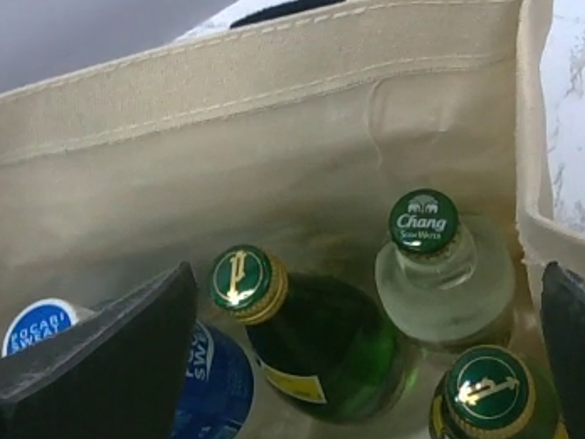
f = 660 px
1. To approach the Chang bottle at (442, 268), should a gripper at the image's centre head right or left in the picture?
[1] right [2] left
[1] right
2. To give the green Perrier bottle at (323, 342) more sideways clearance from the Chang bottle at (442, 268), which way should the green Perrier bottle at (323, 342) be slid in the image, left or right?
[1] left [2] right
[1] left
